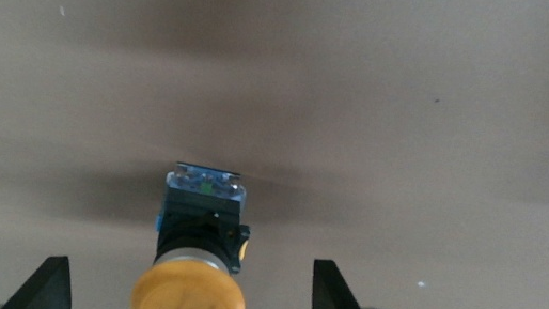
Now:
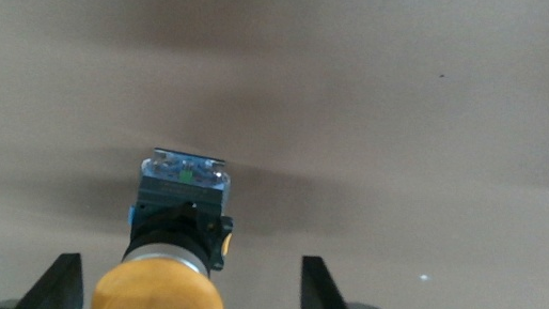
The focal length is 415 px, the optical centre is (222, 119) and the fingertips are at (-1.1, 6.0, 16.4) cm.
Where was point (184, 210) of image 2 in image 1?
[207, 218]
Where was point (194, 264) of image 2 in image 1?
[219, 266]
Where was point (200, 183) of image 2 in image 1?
[219, 194]
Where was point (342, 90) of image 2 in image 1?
[345, 107]
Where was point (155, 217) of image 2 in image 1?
[181, 225]
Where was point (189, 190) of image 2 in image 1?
[210, 201]
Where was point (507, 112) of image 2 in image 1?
[497, 134]
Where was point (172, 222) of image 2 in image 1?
[197, 230]
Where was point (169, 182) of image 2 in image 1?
[192, 193]
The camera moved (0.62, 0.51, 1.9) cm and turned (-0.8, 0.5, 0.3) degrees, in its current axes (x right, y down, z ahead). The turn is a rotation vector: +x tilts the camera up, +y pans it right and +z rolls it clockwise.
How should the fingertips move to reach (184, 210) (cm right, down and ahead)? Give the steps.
Same point in image 1: (207, 218)
Lens distortion: small
Without the rotation = (207, 218) rotated by (0.8, -0.5, -0.3) degrees = (204, 212)
Disparity in x = 204 - 184 = 20 px
Pixels from centre = 204 - 222 = -18 px
Depth = (focal length * move right - pixels from centre * move ahead) / disparity = (415 * 0.62 - (-18) * 1.9) / 20 = (257.3 - (-34.2)) / 20 = 291.5 / 20 = 14.6 cm
Right of the camera = (x - centre x) * depth / focal length = (184 - 222) * 14.6 / 415 = -1.3 cm
Down from the camera = (y - centre y) * depth / focal length = (210 - 119) * 14.6 / 415 = 3.2 cm
Offset = (right, down, depth) - fingertips = (-1.3, 3.2, 14.6) - (-1.1, 6.0, 16.4) = (-0.2, -2.8, -1.8) cm
Would the fingertips close on that exact spot? no
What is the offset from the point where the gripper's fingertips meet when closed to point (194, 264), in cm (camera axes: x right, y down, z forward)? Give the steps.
Same point in image 1: (219, 266)
Lens distortion: small
Without the rotation = (219, 266) rotated by (0.8, -0.5, -0.3) degrees = (216, 260)
Disparity in x = 216 - 194 = 22 px
Pixels from centre = 216 - 222 = -6 px
Depth = (focal length * move right - pixels from centre * move ahead) / disparity = (415 * 0.62 - (-6) * 1.9) / 22 = (257.3 - (-11.4)) / 22 = 268.7 / 22 = 12.2 cm
Right of the camera = (x - centre x) * depth / focal length = (194 - 222) * 12.2 / 415 = -0.8 cm
Down from the camera = (y - centre y) * depth / focal length = (264 - 119) * 12.2 / 415 = 4.3 cm
Offset = (right, down, depth) - fingertips = (-0.8, 4.3, 12.2) - (-1.1, 6.0, 16.4) = (0.3, -1.7, -4.2) cm
Would the fingertips close on that exact spot? no
